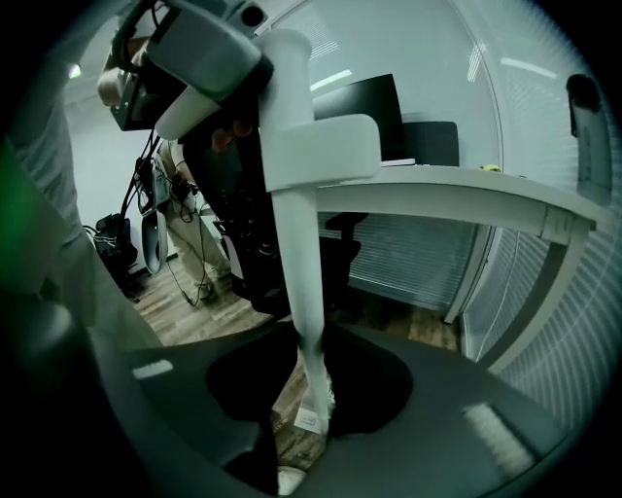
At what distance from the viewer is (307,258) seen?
0.080 meters

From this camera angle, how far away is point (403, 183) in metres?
0.170

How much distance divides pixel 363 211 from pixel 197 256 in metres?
1.396

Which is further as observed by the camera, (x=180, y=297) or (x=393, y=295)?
(x=180, y=297)

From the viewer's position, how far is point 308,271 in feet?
0.281

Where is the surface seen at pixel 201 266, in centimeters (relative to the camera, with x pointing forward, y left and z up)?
(114.5, 97.8, -16.8)

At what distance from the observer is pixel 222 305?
3.385 feet

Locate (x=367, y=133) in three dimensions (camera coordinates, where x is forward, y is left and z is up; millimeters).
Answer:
(40, -19, 38)

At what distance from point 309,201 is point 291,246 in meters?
0.022

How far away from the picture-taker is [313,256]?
0.082 metres

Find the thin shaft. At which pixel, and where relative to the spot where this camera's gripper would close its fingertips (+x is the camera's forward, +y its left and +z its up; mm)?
[303, 321], offset (-15, -3, 4)

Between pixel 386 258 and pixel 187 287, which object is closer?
pixel 386 258

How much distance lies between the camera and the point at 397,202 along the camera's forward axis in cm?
19.8

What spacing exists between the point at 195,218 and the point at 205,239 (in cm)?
22.1

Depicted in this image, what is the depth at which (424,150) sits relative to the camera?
0.477 m

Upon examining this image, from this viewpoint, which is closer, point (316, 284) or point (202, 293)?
point (316, 284)

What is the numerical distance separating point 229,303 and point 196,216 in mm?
736

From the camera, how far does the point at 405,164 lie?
1.541 ft
